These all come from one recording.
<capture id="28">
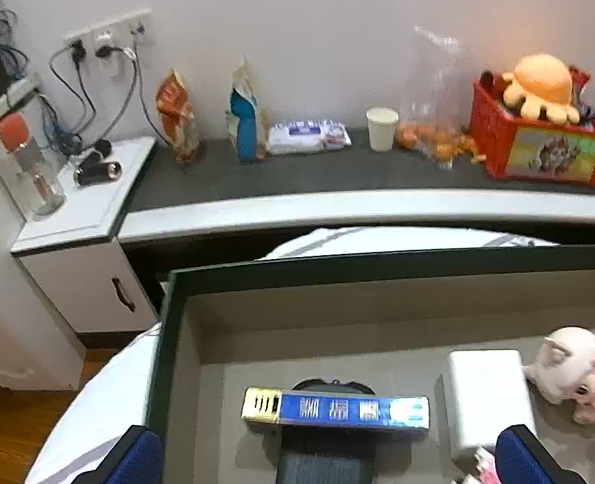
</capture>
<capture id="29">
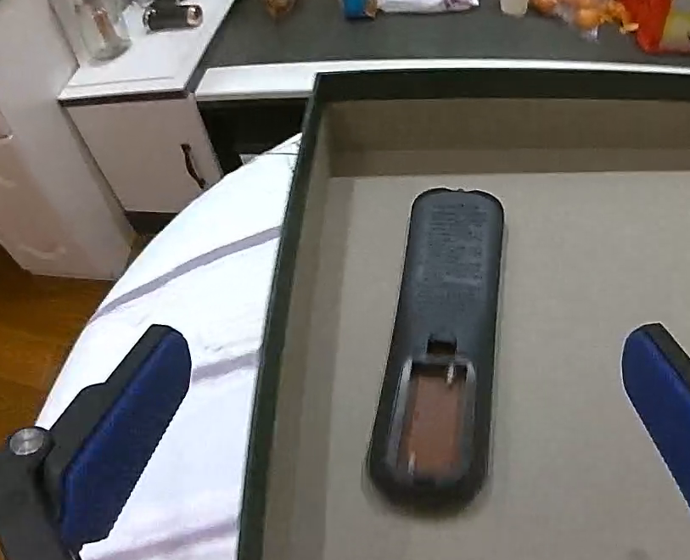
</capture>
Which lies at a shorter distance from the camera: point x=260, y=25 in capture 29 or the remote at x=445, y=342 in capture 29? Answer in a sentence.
The remote at x=445, y=342 in capture 29 is the nearer one.
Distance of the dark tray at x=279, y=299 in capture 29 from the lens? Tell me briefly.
Around 0.191m.
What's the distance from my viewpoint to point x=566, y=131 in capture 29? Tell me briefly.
Around 0.255m.
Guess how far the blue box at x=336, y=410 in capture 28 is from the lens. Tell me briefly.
Looks like 0.156m.
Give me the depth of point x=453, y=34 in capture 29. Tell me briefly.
About 0.866m.
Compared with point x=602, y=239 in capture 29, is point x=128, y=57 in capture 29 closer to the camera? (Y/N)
N
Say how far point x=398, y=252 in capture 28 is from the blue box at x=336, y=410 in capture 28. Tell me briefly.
Looks like 0.080m.
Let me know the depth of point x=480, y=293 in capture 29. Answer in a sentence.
The camera is 0.221m from point x=480, y=293 in capture 29.
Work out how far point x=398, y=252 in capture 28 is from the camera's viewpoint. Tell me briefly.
Roughly 0.190m.
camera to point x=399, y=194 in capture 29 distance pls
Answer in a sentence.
It's about 0.270m away.
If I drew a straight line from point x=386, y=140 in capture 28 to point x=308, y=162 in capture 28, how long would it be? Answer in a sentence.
That's roughly 0.192m.
